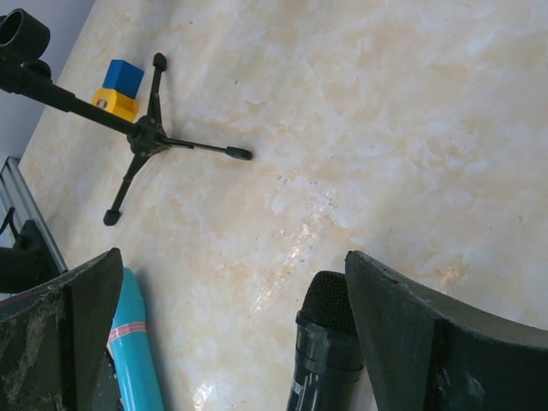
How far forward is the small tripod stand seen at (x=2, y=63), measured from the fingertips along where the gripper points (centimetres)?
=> 16.5 centimetres
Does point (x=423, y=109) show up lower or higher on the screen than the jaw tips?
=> higher
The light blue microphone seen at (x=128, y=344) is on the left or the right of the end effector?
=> left
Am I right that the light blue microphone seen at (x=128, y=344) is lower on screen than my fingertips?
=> yes
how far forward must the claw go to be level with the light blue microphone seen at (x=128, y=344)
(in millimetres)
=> 43 millimetres
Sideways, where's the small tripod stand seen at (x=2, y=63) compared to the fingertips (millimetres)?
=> left by 166 millimetres
